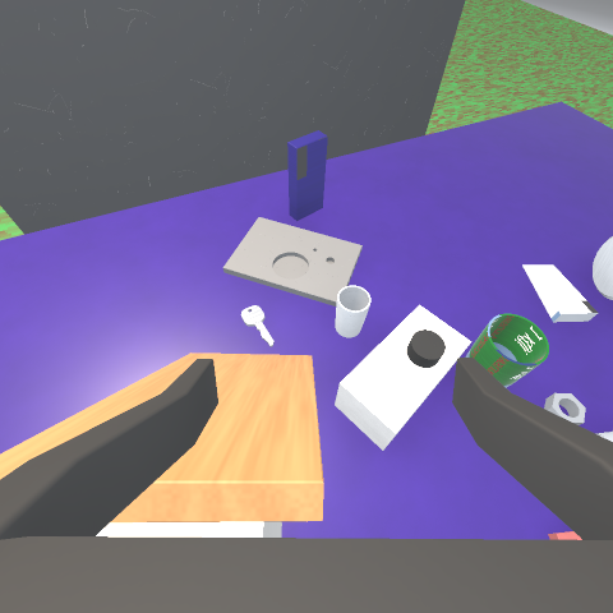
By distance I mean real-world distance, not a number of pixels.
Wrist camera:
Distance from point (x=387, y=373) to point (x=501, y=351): 12.7 centimeters
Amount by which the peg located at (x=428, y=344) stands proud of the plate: 1.4 centimeters
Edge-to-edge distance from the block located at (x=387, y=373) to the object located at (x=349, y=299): 3.0 centimeters
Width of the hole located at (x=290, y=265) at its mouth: 4.0 centimeters
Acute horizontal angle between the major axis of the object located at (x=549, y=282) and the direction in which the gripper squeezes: 86 degrees
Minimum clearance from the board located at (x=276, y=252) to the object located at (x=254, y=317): 3.0 centimeters
